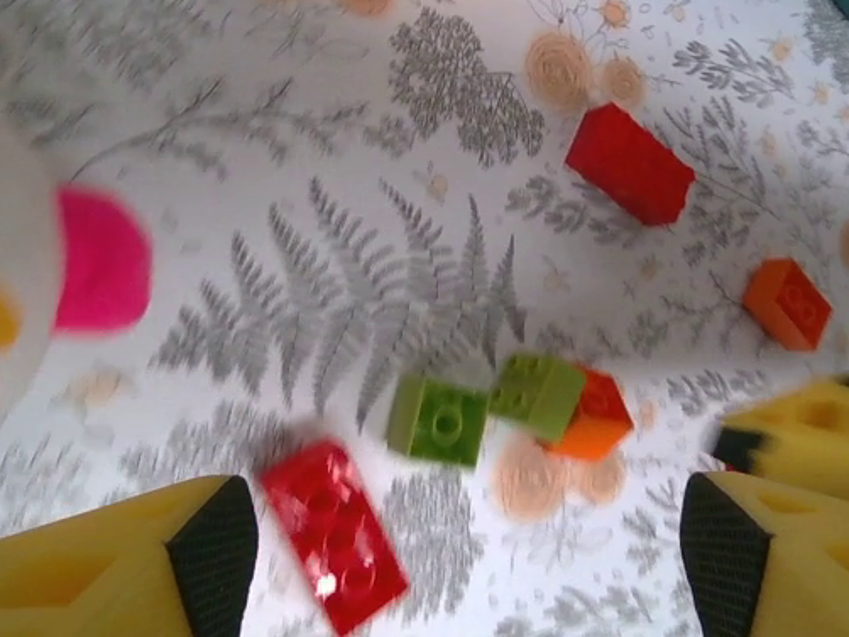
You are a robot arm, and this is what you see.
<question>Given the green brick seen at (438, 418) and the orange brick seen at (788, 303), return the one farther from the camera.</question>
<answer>The orange brick</answer>
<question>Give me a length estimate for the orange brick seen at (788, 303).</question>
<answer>0.056 m</answer>
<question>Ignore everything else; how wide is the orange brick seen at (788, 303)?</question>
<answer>0.039 m</answer>
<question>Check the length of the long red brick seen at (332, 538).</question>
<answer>0.067 m</answer>
